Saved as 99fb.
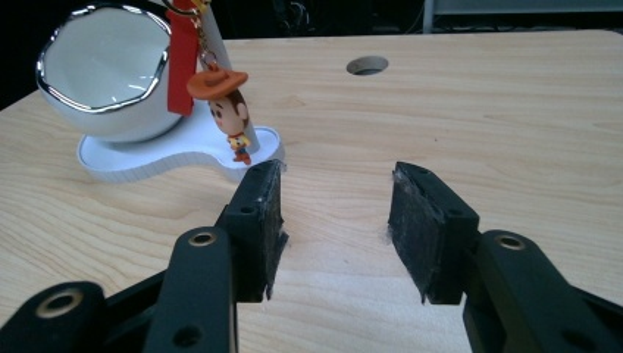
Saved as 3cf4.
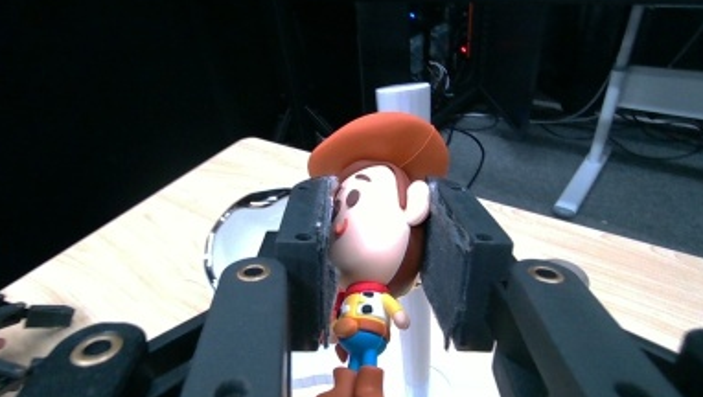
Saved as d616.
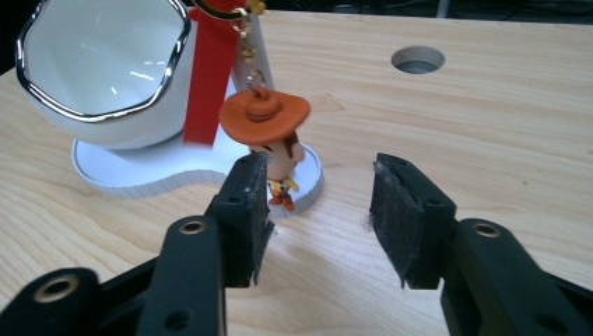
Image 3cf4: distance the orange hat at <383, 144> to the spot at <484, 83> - 189.4 cm
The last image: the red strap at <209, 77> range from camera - 13.5 cm
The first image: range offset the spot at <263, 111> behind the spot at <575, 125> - 10.1 cm
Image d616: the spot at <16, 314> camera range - 4.9 cm
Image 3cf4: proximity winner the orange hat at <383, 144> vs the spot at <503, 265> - The spot at <503, 265>
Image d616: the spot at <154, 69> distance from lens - 27.6 cm
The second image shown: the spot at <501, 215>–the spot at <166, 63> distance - 98.3 cm
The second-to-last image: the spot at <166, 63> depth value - 106.7 cm
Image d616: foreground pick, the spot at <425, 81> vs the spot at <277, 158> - The spot at <277, 158>
